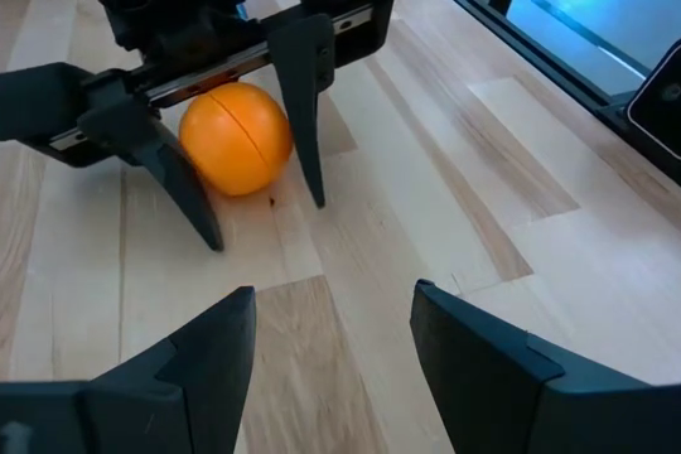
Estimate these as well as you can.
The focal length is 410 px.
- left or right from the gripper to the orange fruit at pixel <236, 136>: left
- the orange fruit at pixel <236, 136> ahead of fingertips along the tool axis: 3.4 inches
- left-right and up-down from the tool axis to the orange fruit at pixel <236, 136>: left 1.4 inches / up 1.3 inches
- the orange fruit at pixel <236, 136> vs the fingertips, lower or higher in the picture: higher
